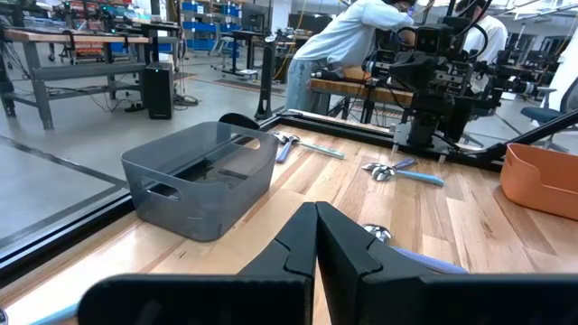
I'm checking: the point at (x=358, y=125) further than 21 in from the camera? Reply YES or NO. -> YES.
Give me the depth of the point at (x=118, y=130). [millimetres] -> Roughly 2937 mm from the viewpoint.
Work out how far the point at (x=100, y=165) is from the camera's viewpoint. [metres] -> Estimated at 2.231 m.
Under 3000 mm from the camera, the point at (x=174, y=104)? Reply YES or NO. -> NO.
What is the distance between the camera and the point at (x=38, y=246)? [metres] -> About 0.287 m.
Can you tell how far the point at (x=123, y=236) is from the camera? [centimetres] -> 33.5 cm from the camera.
